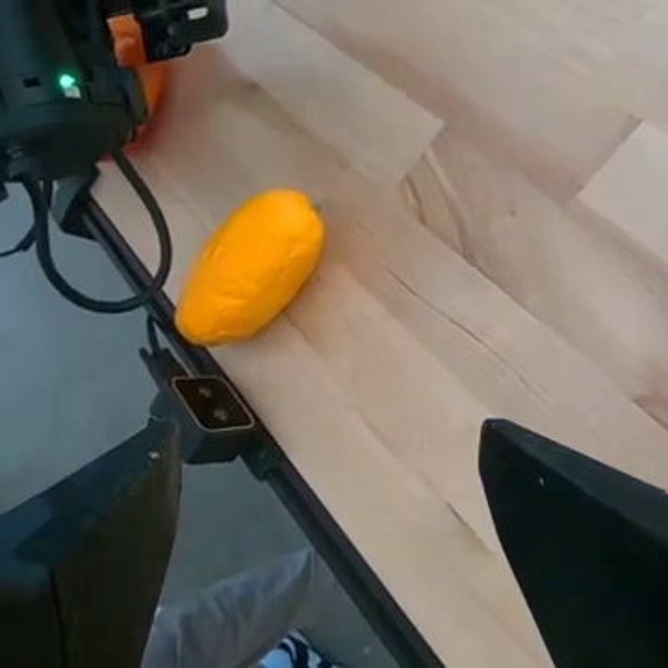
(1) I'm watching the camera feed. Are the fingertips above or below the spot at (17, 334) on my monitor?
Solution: below
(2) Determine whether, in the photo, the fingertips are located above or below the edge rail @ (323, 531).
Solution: above
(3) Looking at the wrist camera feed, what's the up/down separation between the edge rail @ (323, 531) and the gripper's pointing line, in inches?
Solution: down 6.4 inches
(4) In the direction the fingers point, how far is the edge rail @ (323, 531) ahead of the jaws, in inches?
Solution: 7.0 inches
